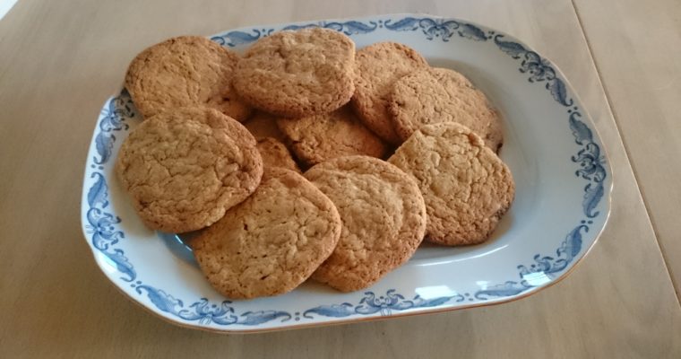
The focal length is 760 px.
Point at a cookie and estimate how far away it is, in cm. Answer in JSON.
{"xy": [269, 239], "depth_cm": 46.9}
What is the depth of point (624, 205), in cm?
55.5
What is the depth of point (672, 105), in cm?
61.0
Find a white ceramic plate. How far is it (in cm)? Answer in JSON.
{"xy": [433, 273], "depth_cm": 48.0}
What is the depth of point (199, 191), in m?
0.481
